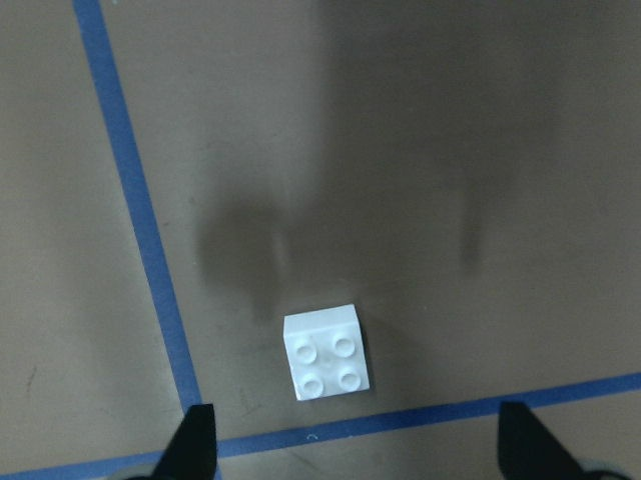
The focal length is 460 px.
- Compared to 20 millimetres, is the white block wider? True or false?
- true
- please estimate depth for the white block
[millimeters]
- 193 millimetres
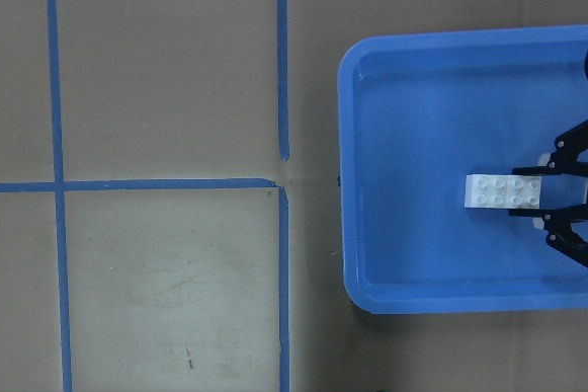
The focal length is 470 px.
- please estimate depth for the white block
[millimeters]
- 457 millimetres
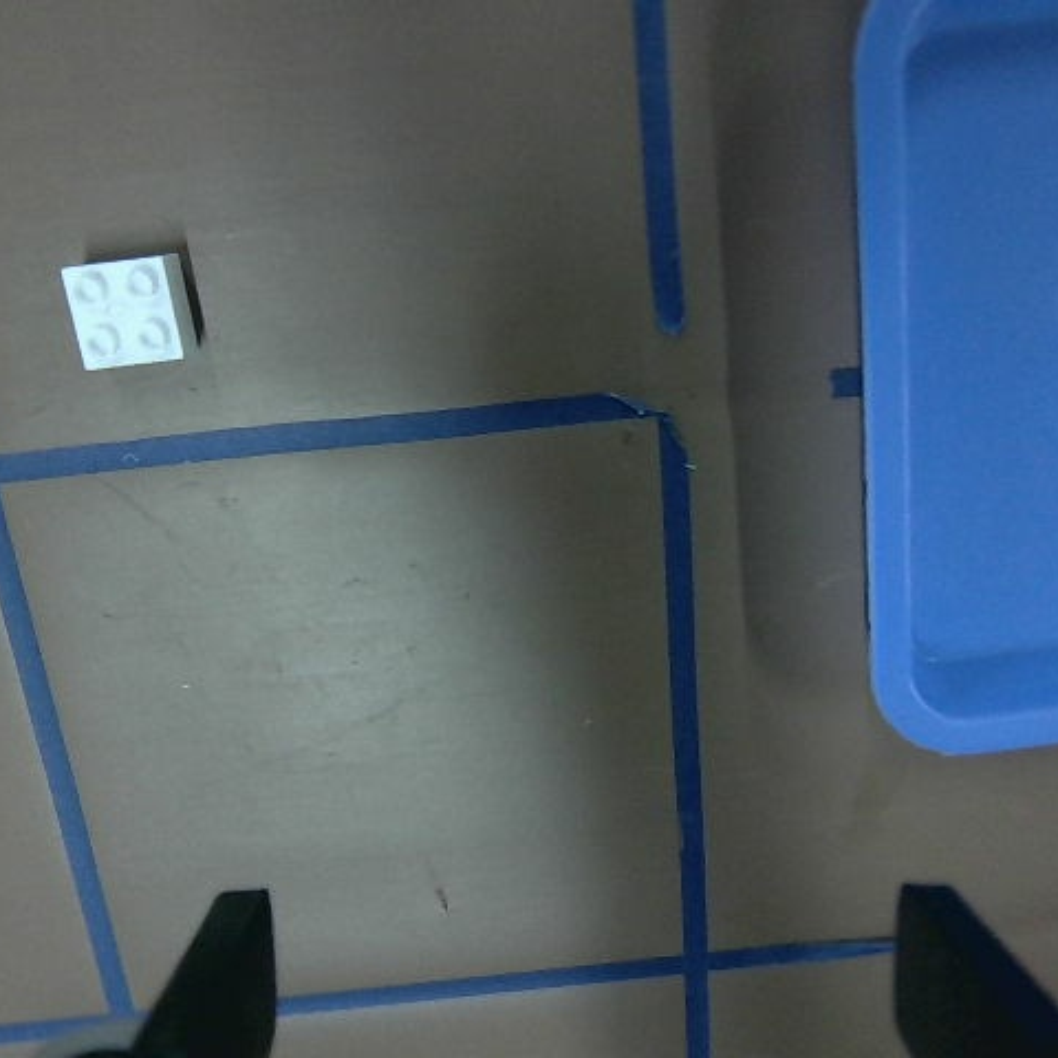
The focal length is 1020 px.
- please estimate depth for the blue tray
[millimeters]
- 330 millimetres
